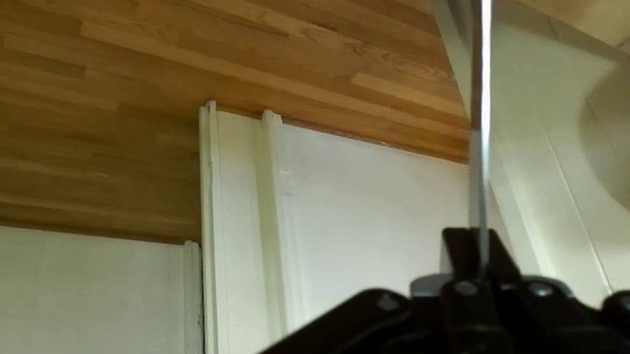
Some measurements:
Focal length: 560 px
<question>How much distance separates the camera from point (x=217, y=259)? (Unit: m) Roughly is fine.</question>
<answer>approximately 1.53m</answer>
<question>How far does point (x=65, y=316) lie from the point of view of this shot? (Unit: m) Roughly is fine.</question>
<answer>approximately 2.23m</answer>
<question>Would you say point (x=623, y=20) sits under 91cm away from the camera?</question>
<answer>yes</answer>
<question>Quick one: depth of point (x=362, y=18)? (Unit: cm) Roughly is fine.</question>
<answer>approximately 167cm</answer>
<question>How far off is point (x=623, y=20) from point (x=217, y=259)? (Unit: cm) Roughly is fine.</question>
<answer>approximately 121cm</answer>
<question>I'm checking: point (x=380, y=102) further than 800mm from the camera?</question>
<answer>yes</answer>
